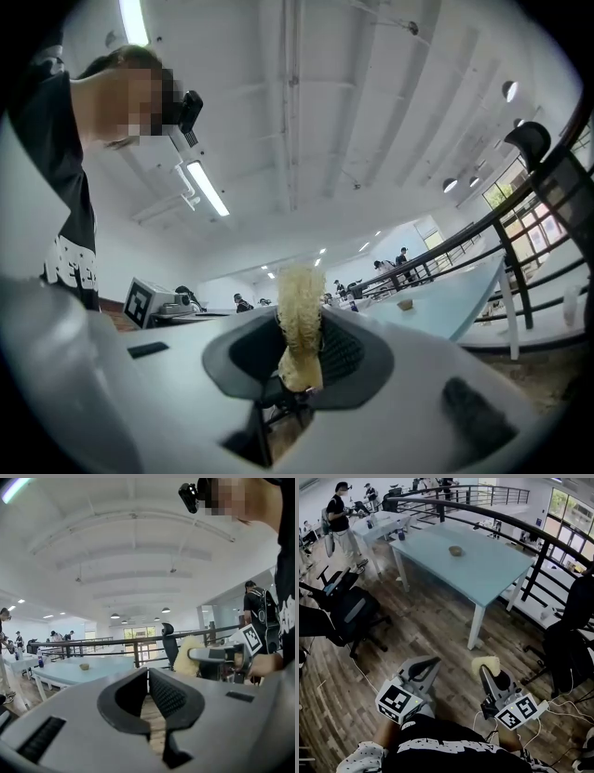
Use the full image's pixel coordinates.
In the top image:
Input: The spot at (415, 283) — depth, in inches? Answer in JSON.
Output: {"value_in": 53.5}
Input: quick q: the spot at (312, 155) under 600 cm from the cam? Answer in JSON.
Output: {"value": true}
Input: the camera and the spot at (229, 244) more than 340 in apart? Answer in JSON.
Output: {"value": false}
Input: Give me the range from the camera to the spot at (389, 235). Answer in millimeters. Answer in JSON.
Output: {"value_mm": 6082}
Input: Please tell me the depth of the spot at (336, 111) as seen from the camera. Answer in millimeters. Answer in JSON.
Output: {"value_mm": 2089}
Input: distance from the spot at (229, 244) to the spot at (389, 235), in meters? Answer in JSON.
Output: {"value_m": 6.729}
